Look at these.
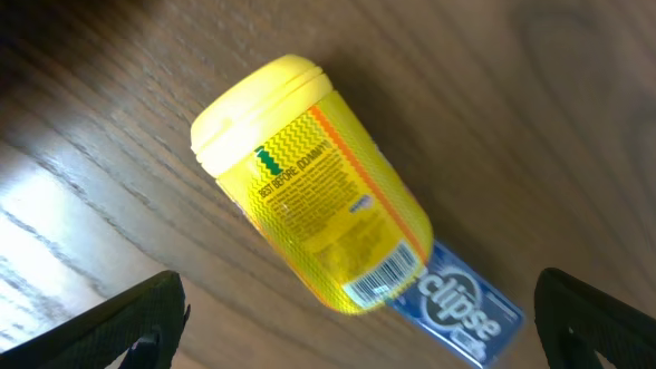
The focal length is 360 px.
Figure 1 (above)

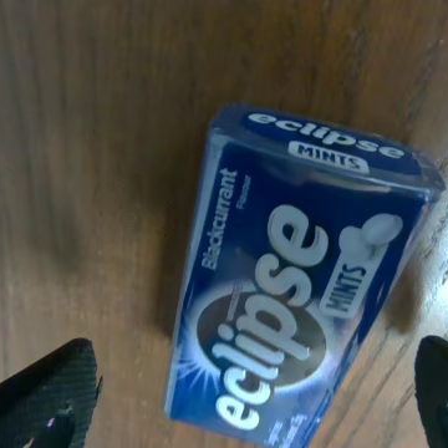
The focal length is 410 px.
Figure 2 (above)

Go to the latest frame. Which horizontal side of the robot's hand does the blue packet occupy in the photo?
right
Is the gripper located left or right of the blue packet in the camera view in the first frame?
left
